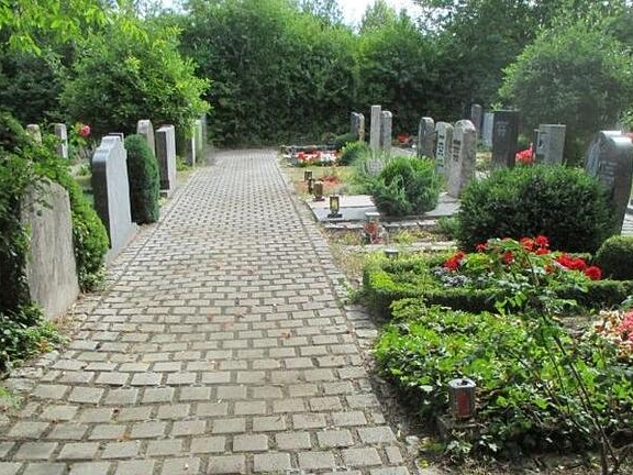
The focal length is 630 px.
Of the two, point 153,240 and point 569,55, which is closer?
point 153,240

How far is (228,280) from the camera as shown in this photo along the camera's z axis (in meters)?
6.70

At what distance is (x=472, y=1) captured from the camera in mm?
29145

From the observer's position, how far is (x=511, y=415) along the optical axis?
11.0 feet

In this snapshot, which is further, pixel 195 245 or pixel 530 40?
pixel 530 40

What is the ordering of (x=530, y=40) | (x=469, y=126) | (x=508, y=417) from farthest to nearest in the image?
(x=530, y=40) > (x=469, y=126) > (x=508, y=417)

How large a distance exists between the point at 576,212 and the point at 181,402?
504cm

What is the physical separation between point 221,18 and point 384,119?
12.2m

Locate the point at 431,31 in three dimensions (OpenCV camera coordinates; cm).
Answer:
(564, -1013, 3095)

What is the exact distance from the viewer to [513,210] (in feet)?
23.3

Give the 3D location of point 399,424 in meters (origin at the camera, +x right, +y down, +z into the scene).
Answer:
(0.48, 1.08, 3.64)

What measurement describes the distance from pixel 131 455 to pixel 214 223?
7.00 m

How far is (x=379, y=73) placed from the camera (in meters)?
28.4

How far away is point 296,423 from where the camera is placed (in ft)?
11.9

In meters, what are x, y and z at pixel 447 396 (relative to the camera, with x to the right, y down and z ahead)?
(0.74, 0.89, 3.55)

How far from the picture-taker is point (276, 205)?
11.9 meters

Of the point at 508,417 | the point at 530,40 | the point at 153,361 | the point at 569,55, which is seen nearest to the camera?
the point at 508,417

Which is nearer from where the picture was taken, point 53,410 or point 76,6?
point 53,410

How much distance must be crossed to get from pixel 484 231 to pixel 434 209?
3.36m

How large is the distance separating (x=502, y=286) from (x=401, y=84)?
26.8 meters

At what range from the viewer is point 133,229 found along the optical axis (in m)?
9.16

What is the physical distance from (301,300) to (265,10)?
2419 centimetres

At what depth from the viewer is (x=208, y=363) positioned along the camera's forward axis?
178 inches
